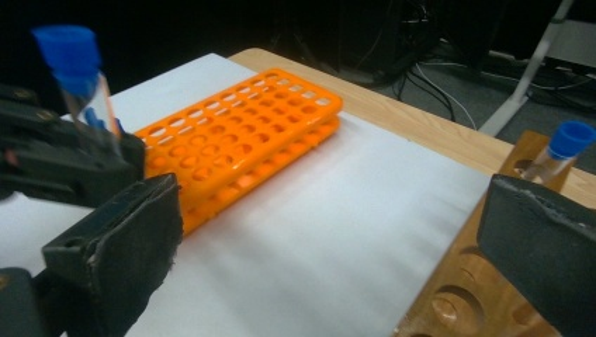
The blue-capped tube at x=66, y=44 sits 96 millimeters from the camera.
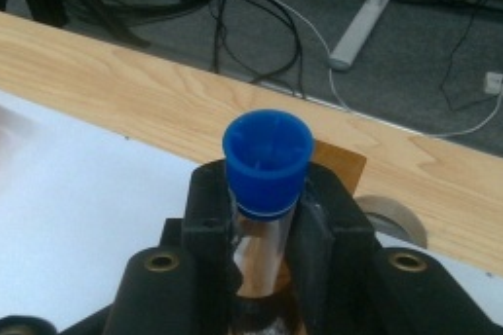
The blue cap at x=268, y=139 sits 69 millimeters from the camera.
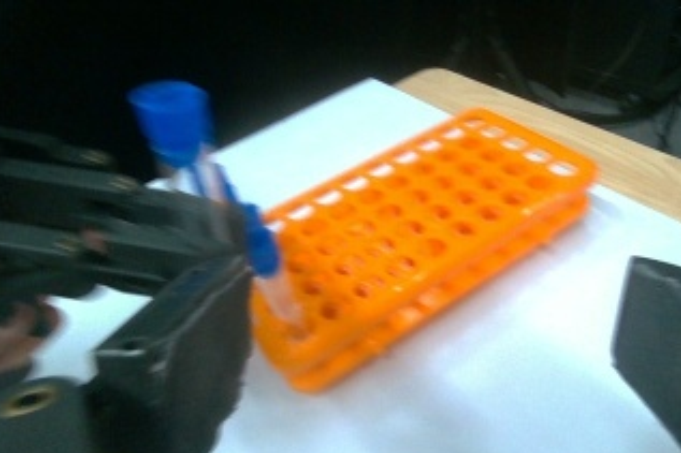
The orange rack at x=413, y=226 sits 297 millimeters from the camera.
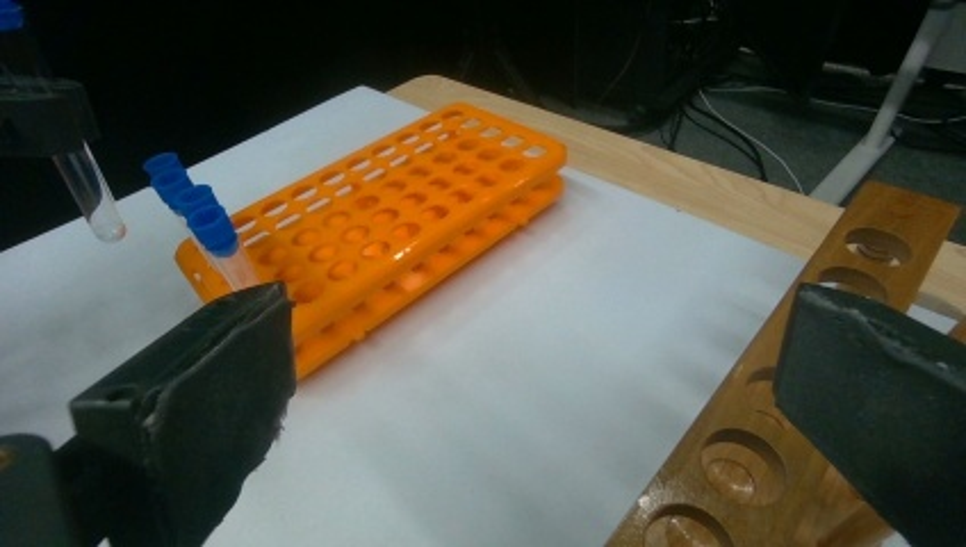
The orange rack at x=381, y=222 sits 310 millimeters from the camera.
